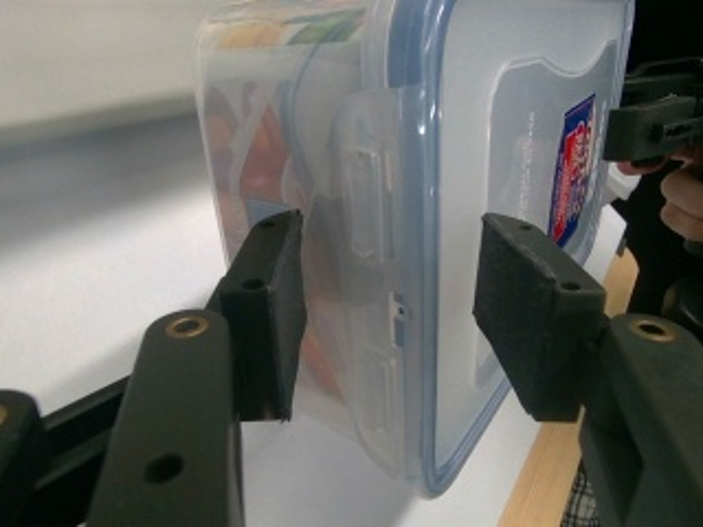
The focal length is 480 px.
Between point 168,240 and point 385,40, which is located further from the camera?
point 168,240

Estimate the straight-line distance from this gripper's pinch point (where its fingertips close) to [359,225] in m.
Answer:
0.015

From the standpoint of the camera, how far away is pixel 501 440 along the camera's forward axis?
0.241 meters

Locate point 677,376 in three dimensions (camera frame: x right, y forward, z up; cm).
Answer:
(4.5, 6.4, -1.6)

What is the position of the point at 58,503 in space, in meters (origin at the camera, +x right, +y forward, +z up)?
(-0.040, 0.065, -0.033)

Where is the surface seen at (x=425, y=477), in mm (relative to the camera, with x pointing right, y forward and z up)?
(22, 143, -64)

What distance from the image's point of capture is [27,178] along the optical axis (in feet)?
0.608

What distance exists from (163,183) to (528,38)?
161 mm

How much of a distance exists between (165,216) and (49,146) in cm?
5.2

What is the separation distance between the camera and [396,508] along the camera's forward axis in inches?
7.53

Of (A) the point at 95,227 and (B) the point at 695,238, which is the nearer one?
(A) the point at 95,227

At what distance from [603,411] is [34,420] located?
0.083 meters

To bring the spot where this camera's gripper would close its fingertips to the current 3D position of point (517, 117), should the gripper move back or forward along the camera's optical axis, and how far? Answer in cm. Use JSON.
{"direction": "forward", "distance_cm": 4.8}

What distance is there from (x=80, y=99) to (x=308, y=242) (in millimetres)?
136

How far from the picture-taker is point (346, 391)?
0.148 metres

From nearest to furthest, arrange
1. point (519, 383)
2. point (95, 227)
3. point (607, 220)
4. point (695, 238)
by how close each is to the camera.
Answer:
point (519, 383) < point (95, 227) < point (695, 238) < point (607, 220)

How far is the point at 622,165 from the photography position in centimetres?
27.7

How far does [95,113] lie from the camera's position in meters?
0.201

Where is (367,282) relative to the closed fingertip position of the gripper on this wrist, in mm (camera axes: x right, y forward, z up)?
(-8, 8, -3)

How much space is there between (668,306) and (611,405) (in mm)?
425

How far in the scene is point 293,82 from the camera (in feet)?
0.382

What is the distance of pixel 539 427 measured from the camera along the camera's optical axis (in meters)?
0.261

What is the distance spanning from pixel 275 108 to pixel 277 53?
0.044ft

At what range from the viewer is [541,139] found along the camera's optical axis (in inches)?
7.03

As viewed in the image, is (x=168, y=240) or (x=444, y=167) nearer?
(x=444, y=167)

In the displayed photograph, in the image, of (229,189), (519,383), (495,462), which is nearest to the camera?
(519,383)

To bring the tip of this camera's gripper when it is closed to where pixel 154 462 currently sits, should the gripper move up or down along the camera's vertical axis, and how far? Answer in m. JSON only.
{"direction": "down", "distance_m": 0.020}
